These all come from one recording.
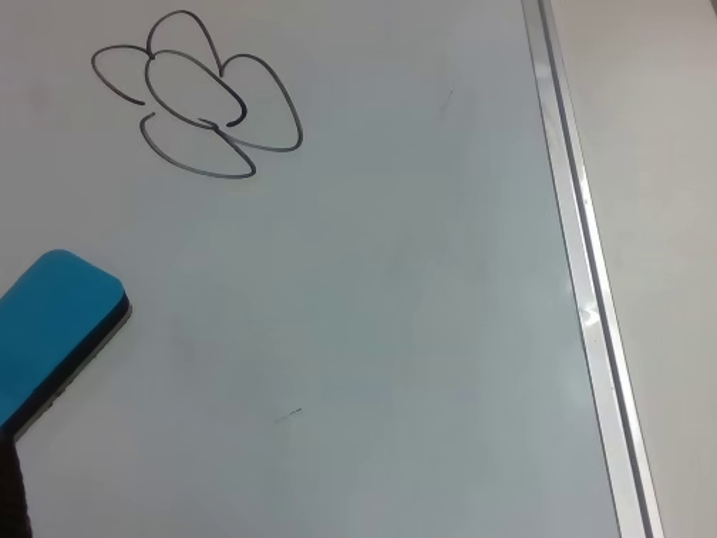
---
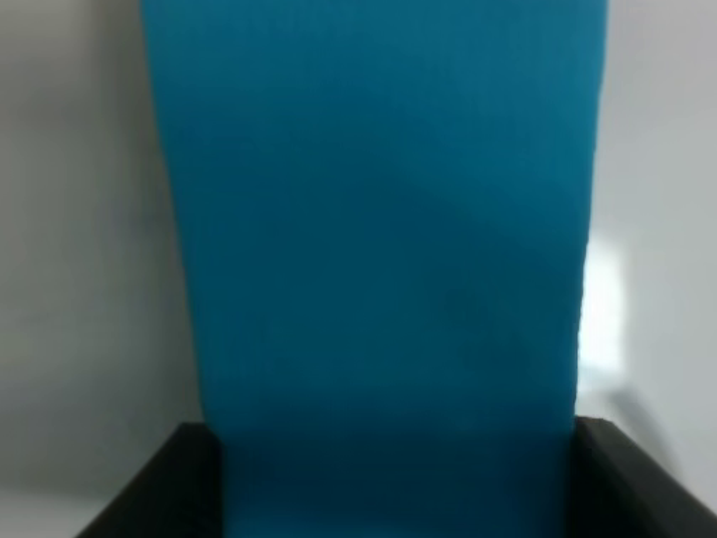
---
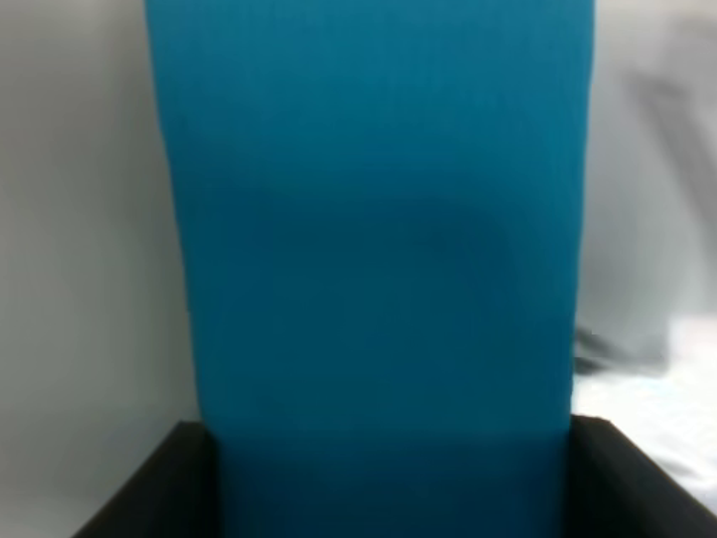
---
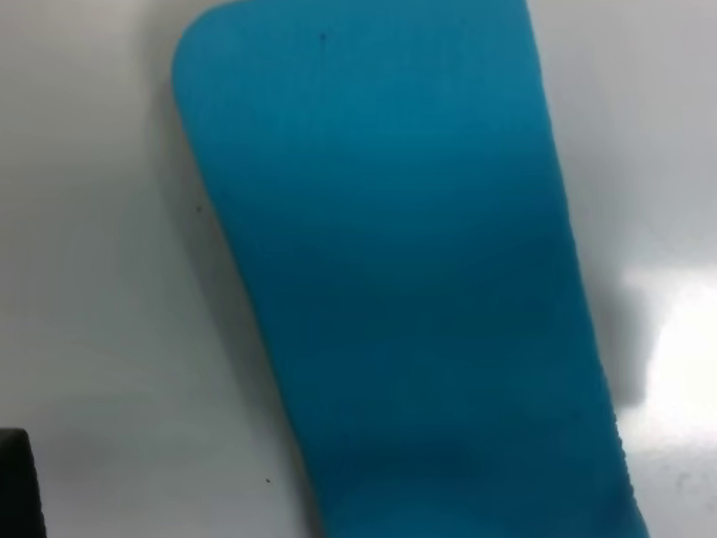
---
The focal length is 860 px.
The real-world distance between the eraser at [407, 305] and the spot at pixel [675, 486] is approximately 0.067 m.
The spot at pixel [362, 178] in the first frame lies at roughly 0.509 m from the camera.
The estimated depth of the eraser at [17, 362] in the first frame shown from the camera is 0.405 m.
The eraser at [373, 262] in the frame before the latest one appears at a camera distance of 0.105 m.
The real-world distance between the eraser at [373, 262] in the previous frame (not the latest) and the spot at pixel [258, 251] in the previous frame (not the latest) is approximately 0.014 m.
